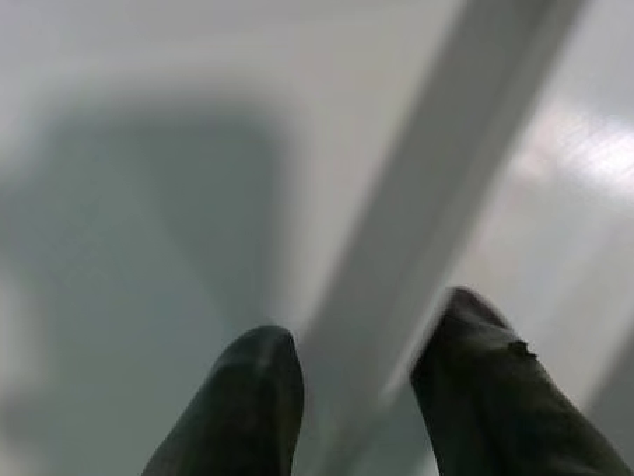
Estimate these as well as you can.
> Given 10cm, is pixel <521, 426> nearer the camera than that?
Yes.
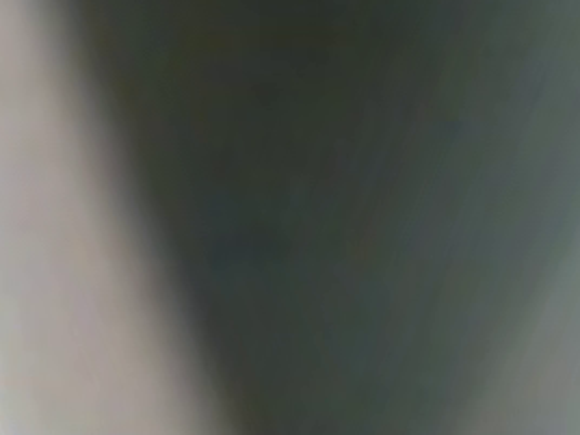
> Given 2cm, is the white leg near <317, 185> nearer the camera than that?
No.
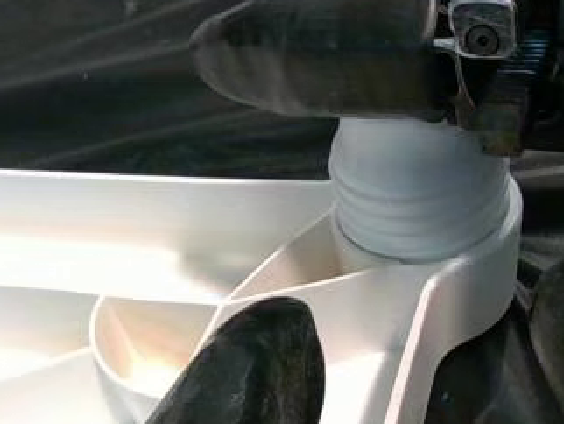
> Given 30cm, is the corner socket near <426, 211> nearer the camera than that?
Yes.
